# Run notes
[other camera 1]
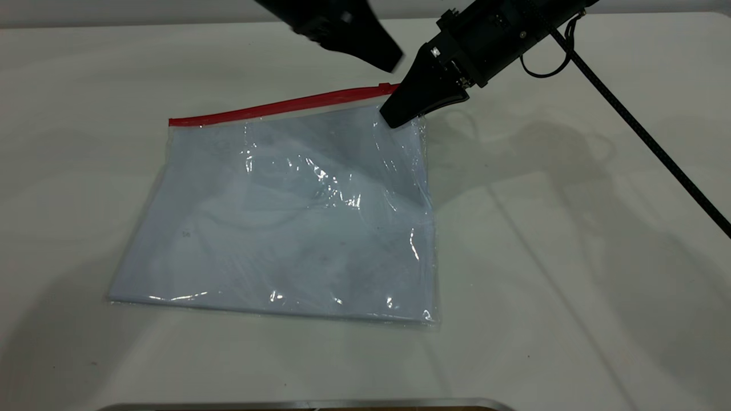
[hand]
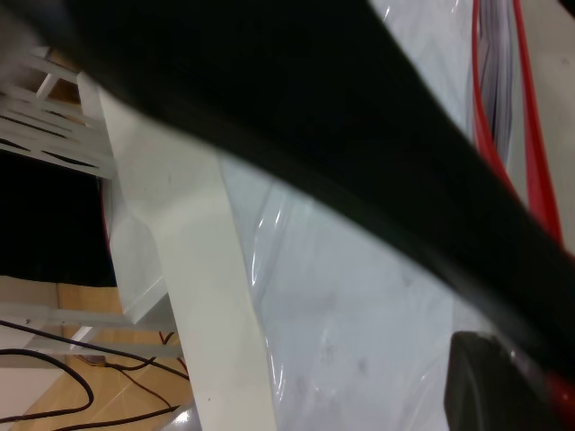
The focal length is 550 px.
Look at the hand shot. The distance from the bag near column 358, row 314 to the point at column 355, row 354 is 1.9 cm.
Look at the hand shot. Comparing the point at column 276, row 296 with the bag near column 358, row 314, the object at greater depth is the point at column 276, row 296.
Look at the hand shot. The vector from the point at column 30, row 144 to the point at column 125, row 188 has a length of 67.2 cm.
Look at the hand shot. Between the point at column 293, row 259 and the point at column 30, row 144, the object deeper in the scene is the point at column 30, row 144.
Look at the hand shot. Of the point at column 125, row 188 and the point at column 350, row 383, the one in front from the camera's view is the point at column 350, row 383.
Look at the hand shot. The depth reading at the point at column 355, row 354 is 26.9 cm.
